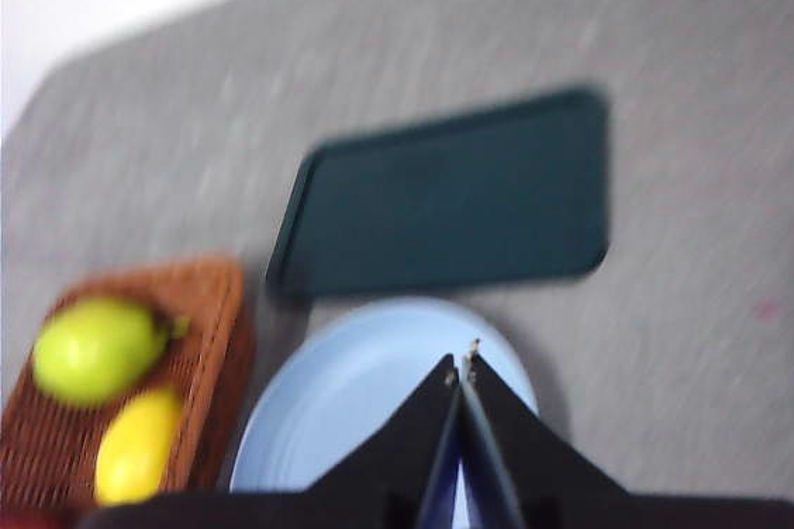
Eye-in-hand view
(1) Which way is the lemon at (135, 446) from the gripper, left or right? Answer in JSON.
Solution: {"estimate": "left"}
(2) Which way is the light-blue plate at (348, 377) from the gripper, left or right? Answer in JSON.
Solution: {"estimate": "left"}
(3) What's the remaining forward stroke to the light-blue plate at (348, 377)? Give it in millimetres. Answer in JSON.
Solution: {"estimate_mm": 254}
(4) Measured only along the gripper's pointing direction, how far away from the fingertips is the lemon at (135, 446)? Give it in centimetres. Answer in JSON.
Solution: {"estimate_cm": 22.9}
